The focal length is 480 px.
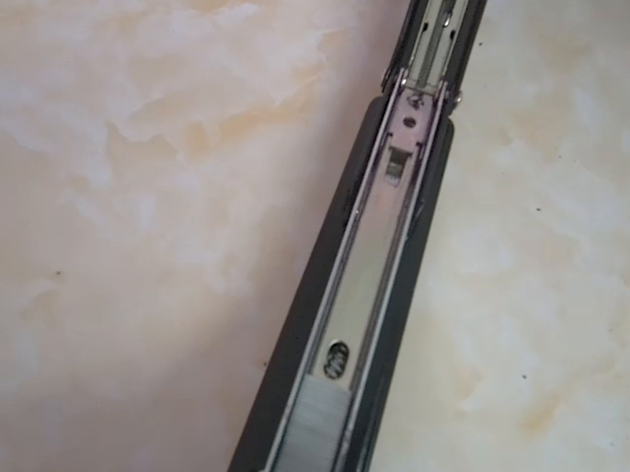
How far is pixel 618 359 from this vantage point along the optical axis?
0.17 meters

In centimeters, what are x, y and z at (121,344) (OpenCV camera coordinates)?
(-5.6, 2.9, 14.1)

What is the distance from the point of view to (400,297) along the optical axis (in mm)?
127

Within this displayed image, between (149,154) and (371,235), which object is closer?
(371,235)

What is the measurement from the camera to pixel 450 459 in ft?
0.48

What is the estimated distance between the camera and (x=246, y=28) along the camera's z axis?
18.3 cm

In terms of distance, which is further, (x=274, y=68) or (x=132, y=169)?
(x=274, y=68)

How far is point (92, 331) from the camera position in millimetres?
141

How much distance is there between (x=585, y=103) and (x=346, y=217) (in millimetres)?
133

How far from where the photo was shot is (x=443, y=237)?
0.17m

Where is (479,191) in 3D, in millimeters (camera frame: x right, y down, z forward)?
(61, -15, 177)

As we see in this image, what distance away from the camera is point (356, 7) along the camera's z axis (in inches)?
7.66

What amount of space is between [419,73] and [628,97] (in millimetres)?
119

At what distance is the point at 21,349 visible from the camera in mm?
137

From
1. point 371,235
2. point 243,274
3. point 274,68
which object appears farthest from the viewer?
point 274,68

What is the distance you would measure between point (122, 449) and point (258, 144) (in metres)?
0.10

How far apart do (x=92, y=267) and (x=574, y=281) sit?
0.534ft

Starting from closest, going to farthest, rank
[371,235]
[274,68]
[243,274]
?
[371,235], [243,274], [274,68]

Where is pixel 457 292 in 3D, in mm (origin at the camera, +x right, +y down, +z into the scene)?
(48, 18, 164)

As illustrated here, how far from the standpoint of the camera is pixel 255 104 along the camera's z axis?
0.567 ft

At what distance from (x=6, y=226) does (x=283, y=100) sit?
0.10 metres

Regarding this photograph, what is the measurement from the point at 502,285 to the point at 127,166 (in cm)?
13.2

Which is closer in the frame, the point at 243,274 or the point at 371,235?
the point at 371,235
